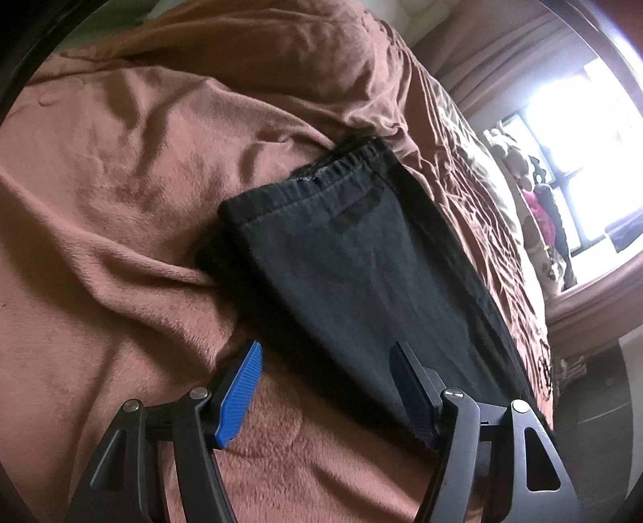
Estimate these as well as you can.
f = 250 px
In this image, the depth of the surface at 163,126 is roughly 12cm.
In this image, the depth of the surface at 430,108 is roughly 42cm.
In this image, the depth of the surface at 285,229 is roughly 14cm.
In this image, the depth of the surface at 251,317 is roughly 12cm.
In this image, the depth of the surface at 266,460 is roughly 10cm.
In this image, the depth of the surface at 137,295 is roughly 9cm.
